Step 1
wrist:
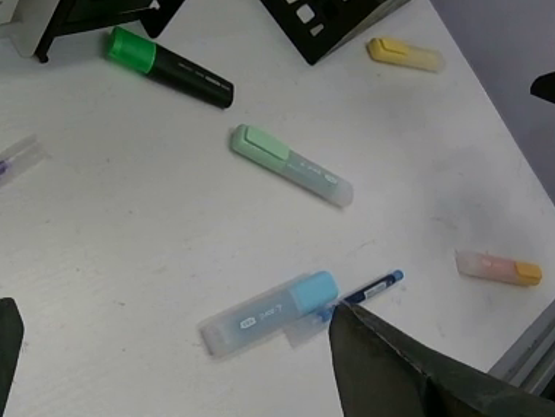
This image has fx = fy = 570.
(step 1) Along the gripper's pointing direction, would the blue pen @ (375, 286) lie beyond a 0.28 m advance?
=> Nope.
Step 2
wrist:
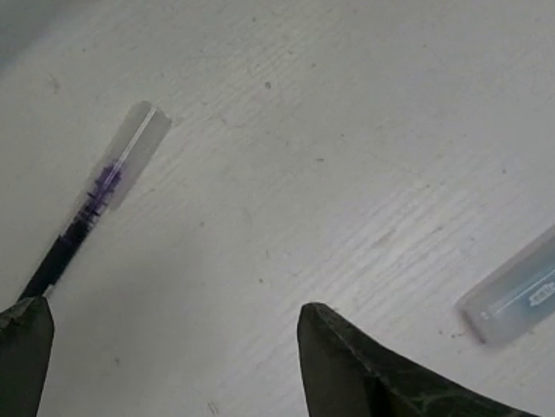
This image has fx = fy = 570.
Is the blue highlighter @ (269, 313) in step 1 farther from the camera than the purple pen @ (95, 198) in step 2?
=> Yep.
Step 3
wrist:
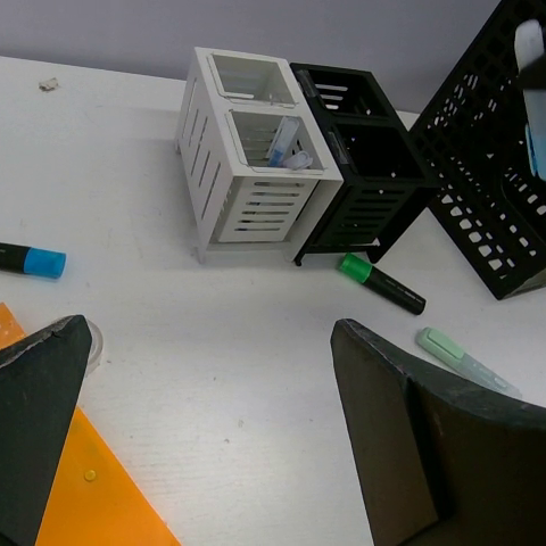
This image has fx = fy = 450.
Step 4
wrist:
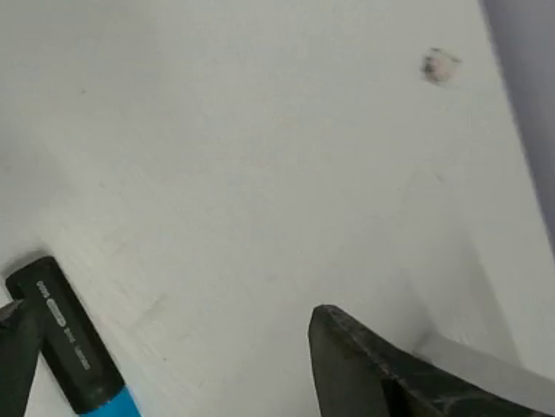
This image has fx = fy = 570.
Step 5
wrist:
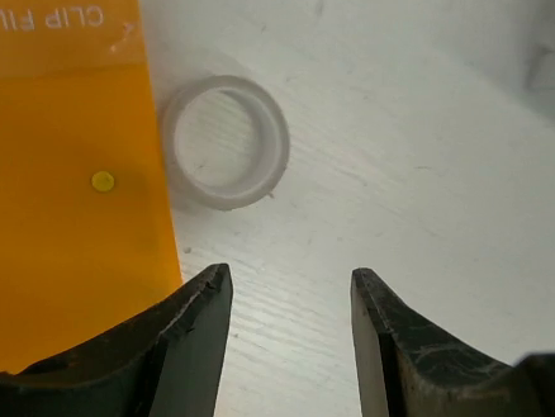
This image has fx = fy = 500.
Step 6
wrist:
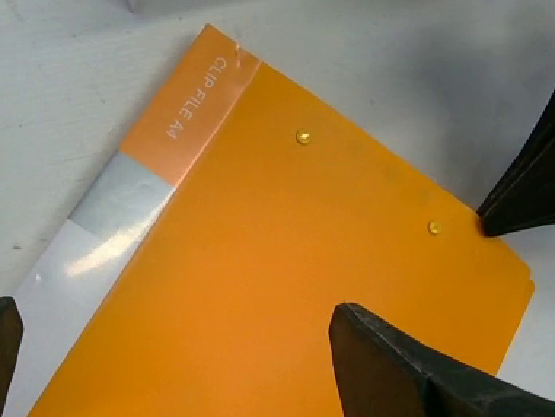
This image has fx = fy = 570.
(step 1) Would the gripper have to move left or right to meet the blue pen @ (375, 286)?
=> Right.
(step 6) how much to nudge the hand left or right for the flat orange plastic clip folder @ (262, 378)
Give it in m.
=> Right by 0.039 m.
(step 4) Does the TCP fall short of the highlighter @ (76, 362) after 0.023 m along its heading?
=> Yep.
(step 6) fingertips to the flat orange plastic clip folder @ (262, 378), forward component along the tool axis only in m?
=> 0.048 m.
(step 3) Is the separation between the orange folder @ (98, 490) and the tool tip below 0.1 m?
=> Nope.
